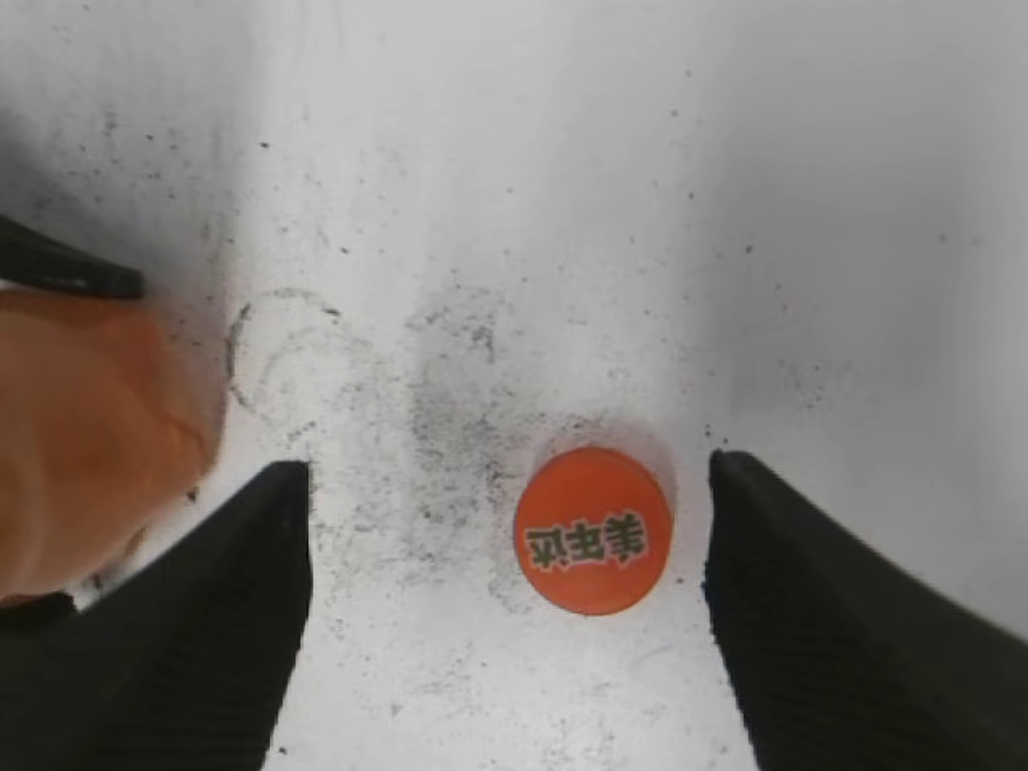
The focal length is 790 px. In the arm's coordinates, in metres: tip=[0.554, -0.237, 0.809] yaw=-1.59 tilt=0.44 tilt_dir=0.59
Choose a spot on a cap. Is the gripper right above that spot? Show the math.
Cap: pixel (593, 532)
Where the gripper would land: (538, 489)
Gap right in the image ≈ 0.010 m
Gap up in the image ≈ -0.007 m
Image right, in the arm's axes = (cos(yaw), sin(yaw)) = (cos(-1.59), sin(-1.59)) = (-0.019, -1.000)
Image up, in the arm's axes = (-sin(yaw), cos(yaw)) = (1.000, -0.019)
Move = gap right · image right + gap up · image up = 0.010 · (-0.019, -1.000) + (-0.007) · (1.000, -0.019) = (-0.007, -0.010) m
New position = tip + move = (0.554, -0.237) + (-0.007, -0.010) = (0.547, -0.247) m
Distance to move = √((-0.007)² + (-0.010)²) = 0.012 m
Lined up (within 0.02 m)? 0.012 < 0.02, so yes
